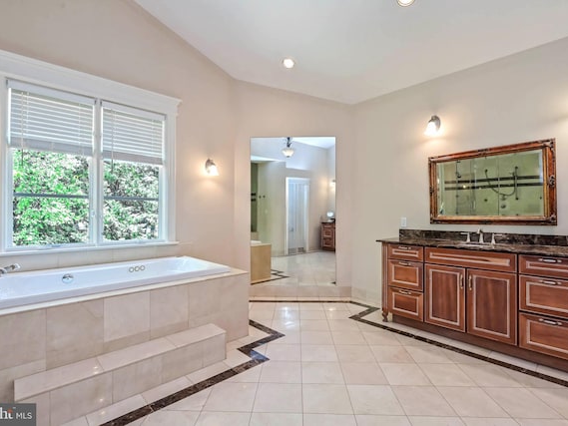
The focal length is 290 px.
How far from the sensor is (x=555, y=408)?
181 cm

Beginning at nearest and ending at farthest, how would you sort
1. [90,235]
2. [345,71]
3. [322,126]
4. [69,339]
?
[69,339]
[90,235]
[345,71]
[322,126]

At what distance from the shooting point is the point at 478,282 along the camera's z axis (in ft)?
8.40

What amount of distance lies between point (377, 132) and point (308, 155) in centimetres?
408

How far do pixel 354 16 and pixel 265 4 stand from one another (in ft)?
2.74

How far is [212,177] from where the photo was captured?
12.7ft

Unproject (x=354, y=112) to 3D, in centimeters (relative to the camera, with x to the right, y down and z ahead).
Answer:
(101, -144, 414)

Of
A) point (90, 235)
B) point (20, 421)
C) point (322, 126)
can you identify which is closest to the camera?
point (20, 421)

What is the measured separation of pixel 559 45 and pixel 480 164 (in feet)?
3.68

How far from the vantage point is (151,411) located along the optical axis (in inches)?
71.2

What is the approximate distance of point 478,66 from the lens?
295 cm

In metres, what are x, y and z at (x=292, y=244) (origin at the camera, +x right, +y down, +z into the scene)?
(0.24, 0.85, 7.72)

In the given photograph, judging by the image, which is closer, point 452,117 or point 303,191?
point 452,117

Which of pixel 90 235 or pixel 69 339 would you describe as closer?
pixel 69 339

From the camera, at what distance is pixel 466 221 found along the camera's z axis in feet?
10.0

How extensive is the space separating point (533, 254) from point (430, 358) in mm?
1170

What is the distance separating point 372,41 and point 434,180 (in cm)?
163

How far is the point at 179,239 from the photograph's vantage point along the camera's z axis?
3.56 m

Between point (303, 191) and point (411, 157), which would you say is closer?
point (411, 157)

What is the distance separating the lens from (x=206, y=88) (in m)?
3.82

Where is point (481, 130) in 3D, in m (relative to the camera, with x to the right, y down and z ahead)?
(2.03, -0.85, 2.96)

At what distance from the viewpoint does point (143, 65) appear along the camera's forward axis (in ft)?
10.6

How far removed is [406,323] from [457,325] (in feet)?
1.80
